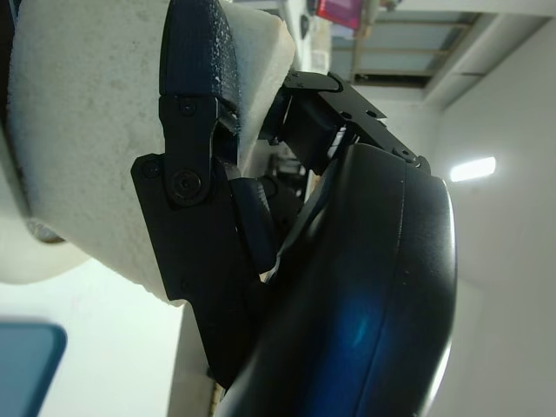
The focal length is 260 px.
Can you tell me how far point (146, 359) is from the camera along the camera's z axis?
0.477 m

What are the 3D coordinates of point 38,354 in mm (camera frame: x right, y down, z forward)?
(-255, 163, 279)

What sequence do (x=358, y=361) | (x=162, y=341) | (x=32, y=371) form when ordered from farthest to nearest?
(x=162, y=341) > (x=32, y=371) > (x=358, y=361)

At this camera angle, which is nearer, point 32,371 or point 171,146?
point 171,146

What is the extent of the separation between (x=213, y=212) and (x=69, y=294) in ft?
1.142

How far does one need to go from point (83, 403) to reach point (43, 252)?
1.207 feet

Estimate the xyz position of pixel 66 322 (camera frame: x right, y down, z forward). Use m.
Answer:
(-0.247, 0.142, 0.313)

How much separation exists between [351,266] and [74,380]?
0.435 meters

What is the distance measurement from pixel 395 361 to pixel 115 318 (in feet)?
1.470

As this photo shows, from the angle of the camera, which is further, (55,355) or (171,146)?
(55,355)

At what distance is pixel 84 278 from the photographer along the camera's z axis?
0.332 meters

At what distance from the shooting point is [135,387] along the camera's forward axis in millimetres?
455

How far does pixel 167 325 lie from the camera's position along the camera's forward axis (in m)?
0.532

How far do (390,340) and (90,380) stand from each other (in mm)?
459

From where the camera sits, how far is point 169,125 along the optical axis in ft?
0.236

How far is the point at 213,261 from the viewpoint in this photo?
0.232 feet

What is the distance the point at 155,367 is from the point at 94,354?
183 mm

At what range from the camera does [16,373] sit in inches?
10.05

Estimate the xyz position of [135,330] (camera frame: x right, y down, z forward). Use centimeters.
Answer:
(-22.7, 20.9, 43.6)

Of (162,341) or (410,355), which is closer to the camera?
(410,355)

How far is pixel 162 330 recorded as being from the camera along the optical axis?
0.519 metres

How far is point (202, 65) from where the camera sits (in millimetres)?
73

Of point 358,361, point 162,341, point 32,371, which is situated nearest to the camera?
point 358,361
